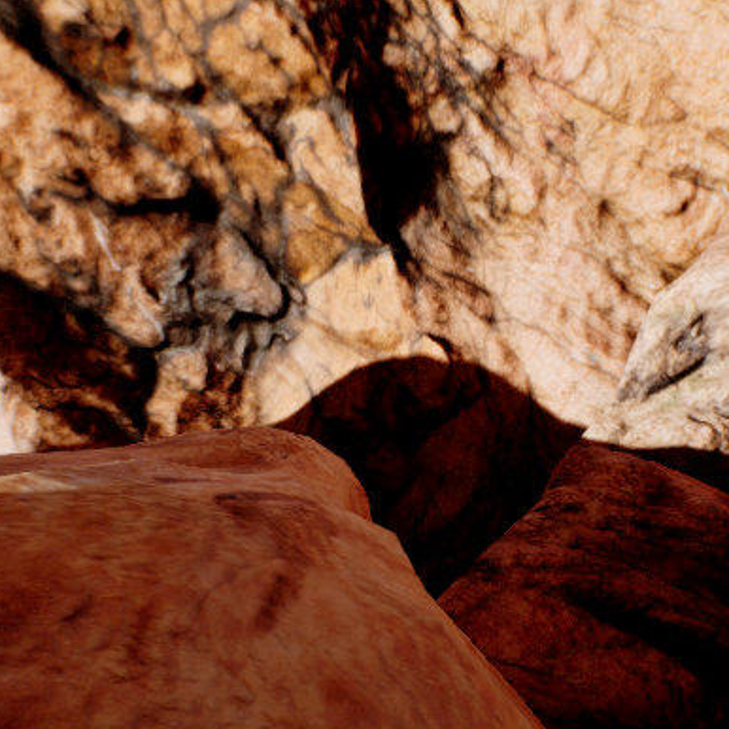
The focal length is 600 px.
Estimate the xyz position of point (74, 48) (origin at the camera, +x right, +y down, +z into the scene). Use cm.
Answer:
(-586, -645, 1482)

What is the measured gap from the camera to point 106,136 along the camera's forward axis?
51.3 ft

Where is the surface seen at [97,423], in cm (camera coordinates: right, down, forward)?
(-625, 156, 1558)

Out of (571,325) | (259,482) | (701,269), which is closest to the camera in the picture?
(259,482)

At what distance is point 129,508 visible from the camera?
257 centimetres

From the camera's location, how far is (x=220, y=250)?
17.2 meters

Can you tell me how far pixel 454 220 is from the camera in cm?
1701

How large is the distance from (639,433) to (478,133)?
894 cm

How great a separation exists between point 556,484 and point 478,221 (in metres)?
8.74

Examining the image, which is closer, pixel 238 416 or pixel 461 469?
pixel 461 469

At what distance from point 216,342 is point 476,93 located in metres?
9.64

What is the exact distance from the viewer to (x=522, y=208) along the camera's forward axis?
54.0ft

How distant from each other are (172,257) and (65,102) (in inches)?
150

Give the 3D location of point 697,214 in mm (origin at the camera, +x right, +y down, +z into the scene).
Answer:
(8894, -3963, 15555)

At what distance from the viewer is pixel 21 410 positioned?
49.4 ft

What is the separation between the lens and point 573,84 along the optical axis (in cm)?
1613

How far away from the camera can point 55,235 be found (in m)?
16.7

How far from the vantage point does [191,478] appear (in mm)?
3483

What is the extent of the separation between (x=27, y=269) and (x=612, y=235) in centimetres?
1494

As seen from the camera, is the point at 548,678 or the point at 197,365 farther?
the point at 197,365

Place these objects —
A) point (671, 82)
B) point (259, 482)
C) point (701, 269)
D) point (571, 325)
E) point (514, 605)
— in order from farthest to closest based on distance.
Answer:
point (671, 82), point (571, 325), point (701, 269), point (514, 605), point (259, 482)

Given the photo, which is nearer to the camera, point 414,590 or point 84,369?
point 414,590

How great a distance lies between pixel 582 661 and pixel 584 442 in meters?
5.46
